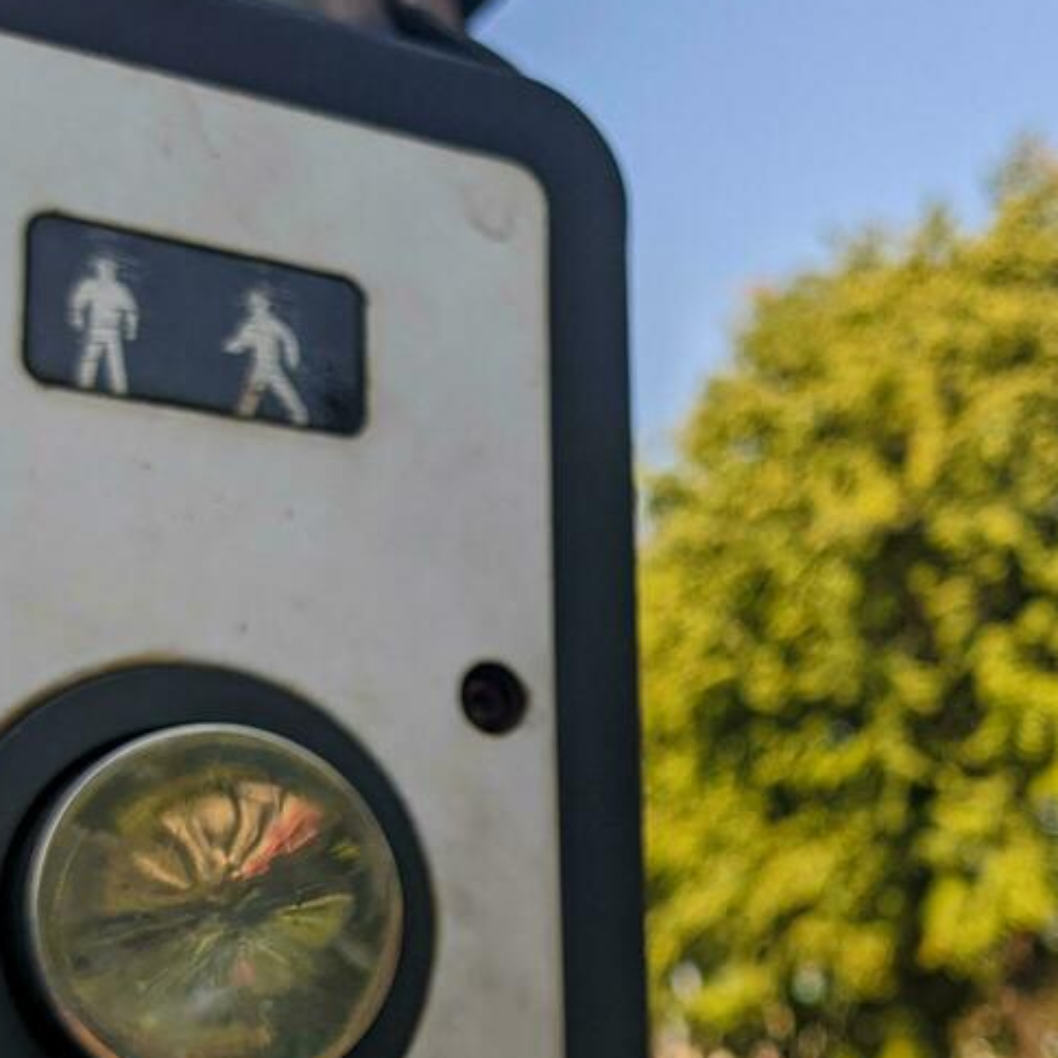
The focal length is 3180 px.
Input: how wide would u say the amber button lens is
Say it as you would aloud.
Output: Five centimetres.
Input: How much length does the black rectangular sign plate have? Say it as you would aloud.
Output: Five centimetres.
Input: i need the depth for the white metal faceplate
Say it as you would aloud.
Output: Forty-six centimetres.
